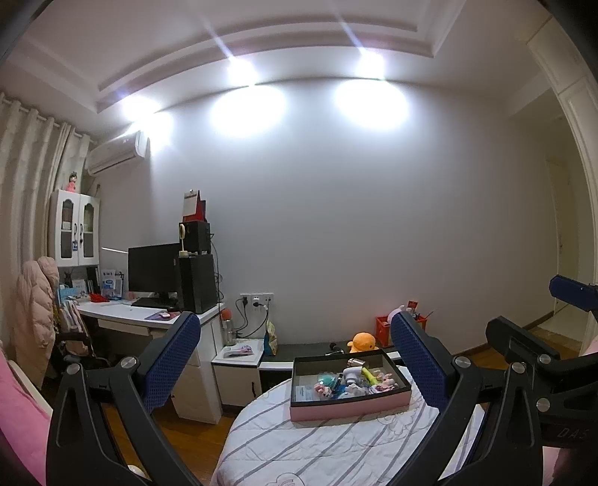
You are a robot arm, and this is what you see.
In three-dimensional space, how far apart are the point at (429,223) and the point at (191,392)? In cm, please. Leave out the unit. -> 202
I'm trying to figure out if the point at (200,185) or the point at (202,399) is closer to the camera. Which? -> point at (202,399)
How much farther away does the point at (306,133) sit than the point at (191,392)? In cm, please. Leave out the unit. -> 53
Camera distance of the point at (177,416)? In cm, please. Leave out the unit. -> 110
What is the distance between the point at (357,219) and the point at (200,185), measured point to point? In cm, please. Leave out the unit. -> 121
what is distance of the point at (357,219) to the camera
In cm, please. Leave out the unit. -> 158
